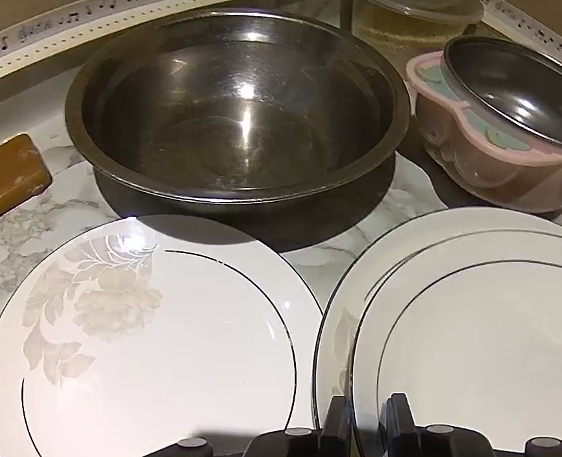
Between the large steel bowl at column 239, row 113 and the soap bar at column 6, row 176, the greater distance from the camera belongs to the large steel bowl.
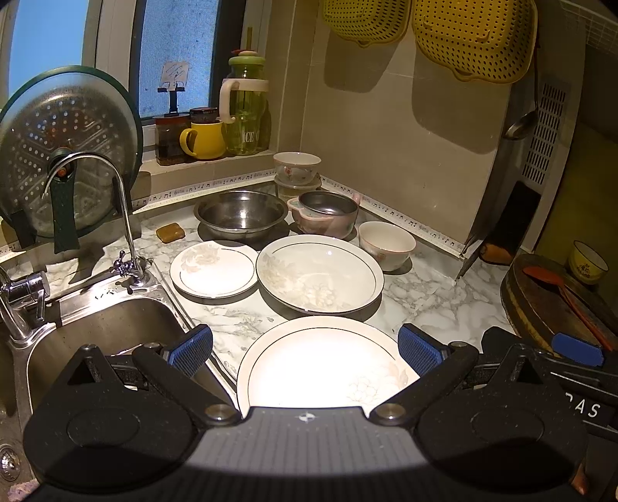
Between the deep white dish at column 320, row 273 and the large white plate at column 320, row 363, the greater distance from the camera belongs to the deep white dish.
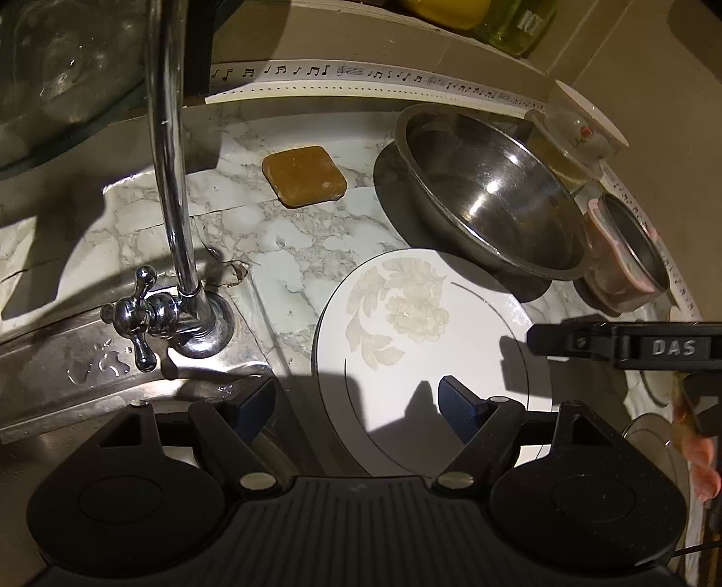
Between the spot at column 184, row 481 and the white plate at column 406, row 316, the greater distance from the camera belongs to the white plate at column 406, row 316.
